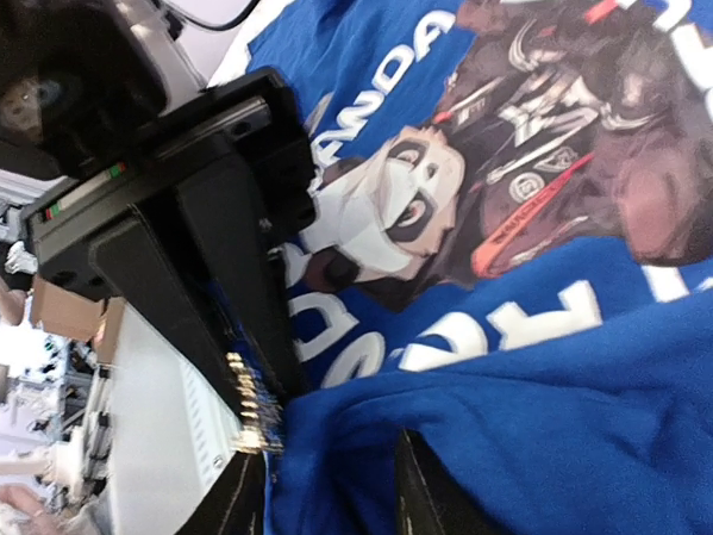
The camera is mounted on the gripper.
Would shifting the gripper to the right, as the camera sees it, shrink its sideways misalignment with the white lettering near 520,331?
Yes.
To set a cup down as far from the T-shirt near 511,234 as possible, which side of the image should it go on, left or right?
Left.
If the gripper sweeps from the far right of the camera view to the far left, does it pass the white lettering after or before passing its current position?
Before.
